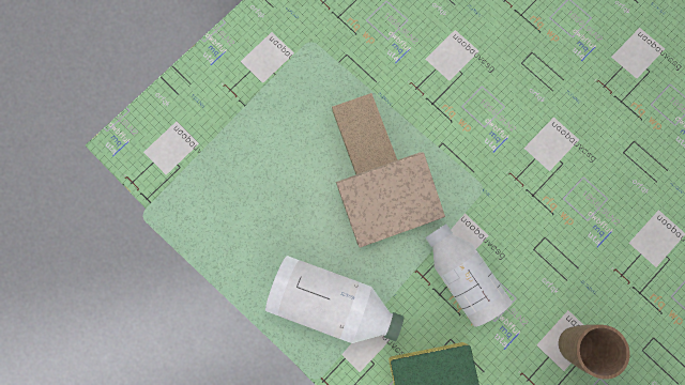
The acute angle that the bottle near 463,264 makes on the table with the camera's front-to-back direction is 29°.
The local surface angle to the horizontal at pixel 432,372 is 0°.
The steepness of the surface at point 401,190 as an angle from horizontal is 15°.
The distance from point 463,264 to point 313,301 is 6.8 in.
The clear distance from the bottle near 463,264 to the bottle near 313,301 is 2.4 in.
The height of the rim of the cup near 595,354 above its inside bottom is 2.7 in.
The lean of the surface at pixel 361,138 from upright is 90°.
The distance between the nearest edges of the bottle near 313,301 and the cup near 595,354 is 7.2 in.
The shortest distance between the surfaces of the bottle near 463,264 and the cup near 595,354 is 2.8 in.
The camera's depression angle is 80°.
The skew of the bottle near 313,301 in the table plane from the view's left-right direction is 20°.
